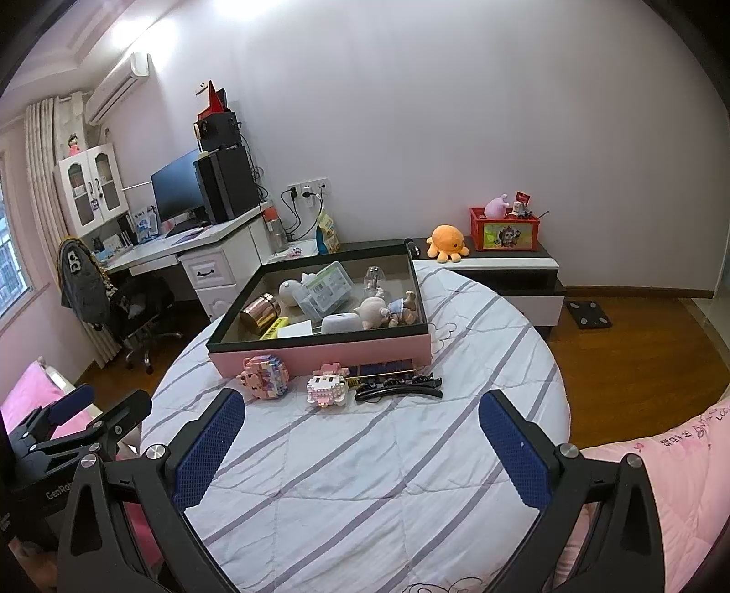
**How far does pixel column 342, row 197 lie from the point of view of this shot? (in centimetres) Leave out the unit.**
141.6

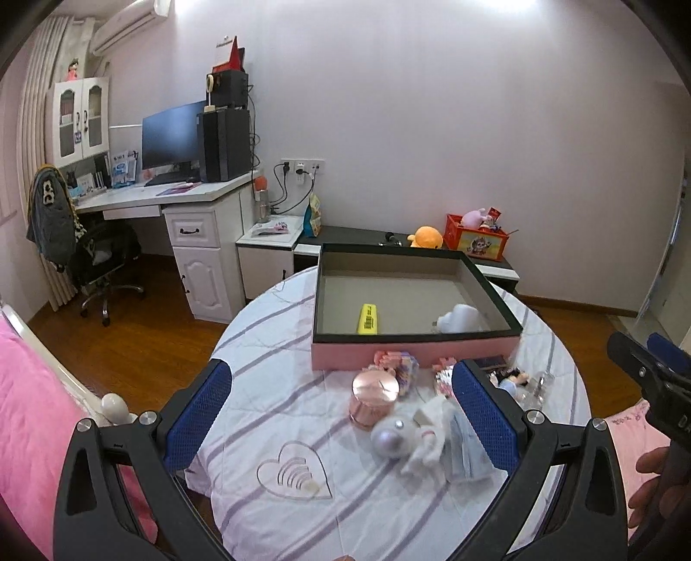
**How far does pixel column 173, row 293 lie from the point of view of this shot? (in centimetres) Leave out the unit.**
153.6

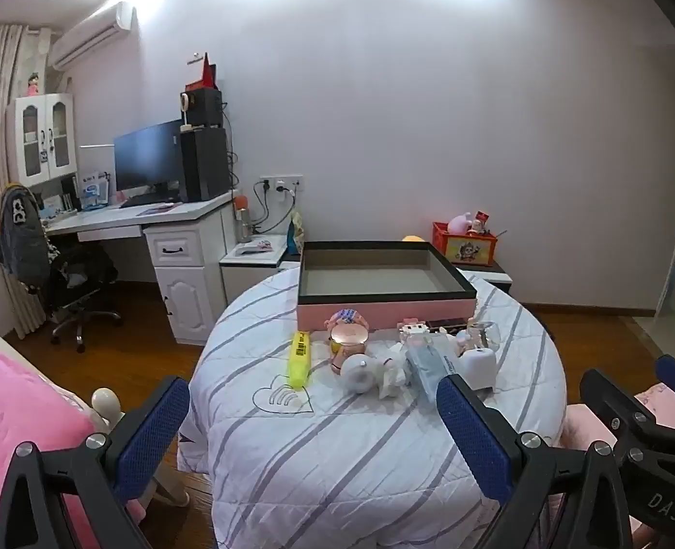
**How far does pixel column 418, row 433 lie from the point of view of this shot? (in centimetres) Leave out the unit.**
26.4

